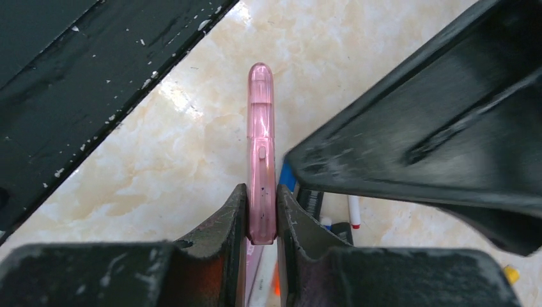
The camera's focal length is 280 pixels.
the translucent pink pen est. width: 1.1 centimetres.
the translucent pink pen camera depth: 12.3 centimetres.
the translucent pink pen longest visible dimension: 8.2 centimetres.
